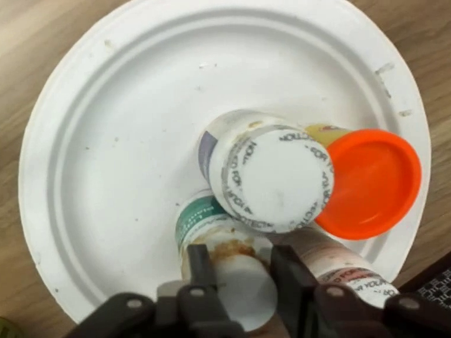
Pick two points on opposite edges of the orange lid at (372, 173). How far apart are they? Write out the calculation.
Real size ≈ 4.9 cm
Endpoints: (362, 238), (379, 129)
Size in the image = √((379 - 362)² + (238 - 129)²) = 110 px
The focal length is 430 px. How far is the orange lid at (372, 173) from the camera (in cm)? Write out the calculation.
Depth = focal length × real size / size in the image = 430 × 4.9 / 110 = 19.2 cm
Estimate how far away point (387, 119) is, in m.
0.222
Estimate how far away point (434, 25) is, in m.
0.223
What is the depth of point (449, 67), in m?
0.231
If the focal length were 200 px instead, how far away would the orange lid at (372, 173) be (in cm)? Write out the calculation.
Depth = focal length × real size / size in the image = 200 × 4.9 / 110 = 8.9 cm
